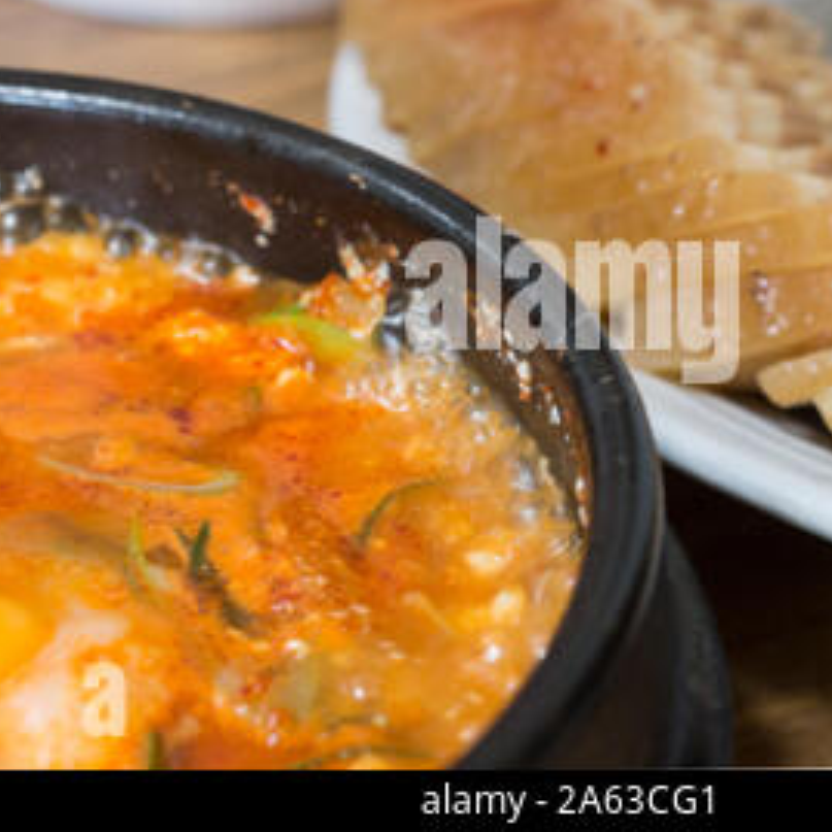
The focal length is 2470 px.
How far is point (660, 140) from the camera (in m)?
0.53
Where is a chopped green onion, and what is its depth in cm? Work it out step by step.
Position in the image: (313, 335)
Endpoints: (255, 317), (357, 354)
Size in pixels = √((357 - 255)² + (354 - 317)²) = 109 px
Physical size ≈ 1.9 cm
Distance from the camera = focal length × physical size / size in pixels = 2470 × 1.9 / 109 = 43.1 cm
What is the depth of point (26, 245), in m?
0.45
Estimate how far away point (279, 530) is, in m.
0.39
